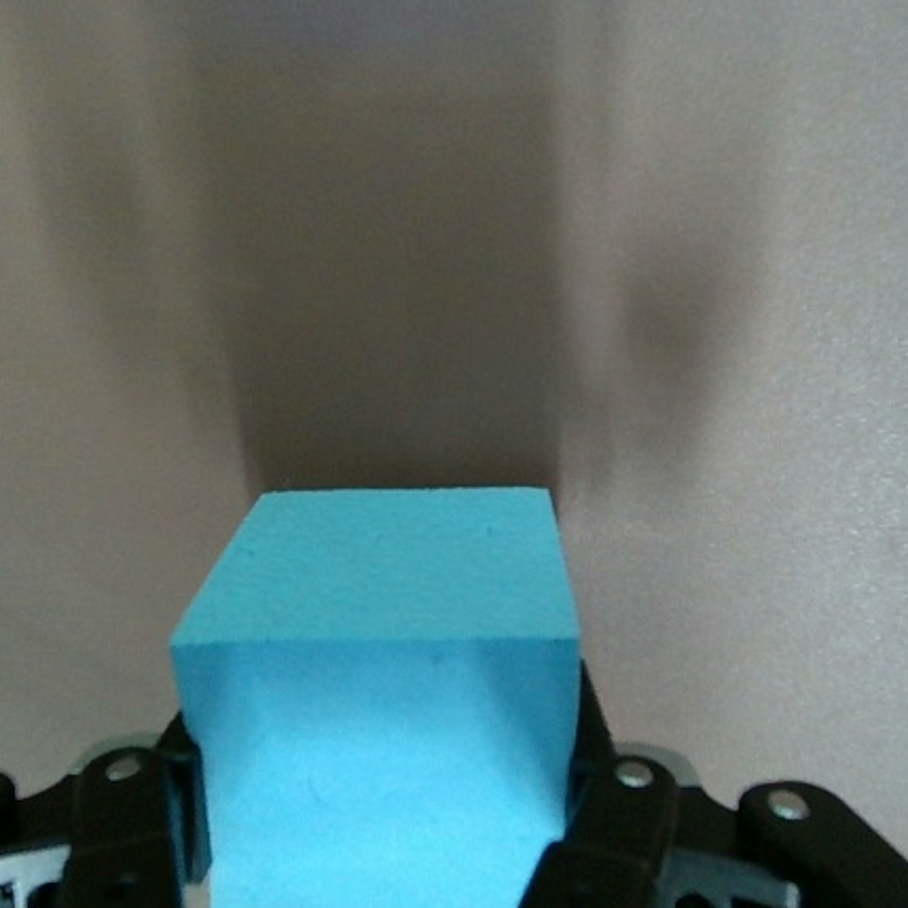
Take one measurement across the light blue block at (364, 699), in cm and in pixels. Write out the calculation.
Physical span ~ 5.7 cm
Opposite edges: (183, 699), (576, 699)
Span in pixels = 576 - 183 = 393 px
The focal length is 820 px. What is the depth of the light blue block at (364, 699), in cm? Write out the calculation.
Distance from the camera = focal length * physical span / span in pixels = 820 * 5.7 / 393 = 11.9 cm
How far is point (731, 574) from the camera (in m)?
0.171
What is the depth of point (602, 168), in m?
0.147
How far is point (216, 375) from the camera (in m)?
0.187
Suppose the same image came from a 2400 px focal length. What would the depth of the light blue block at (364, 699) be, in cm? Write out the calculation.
Distance from the camera = focal length * physical span / span in pixels = 2400 * 5.7 / 393 = 34.8 cm
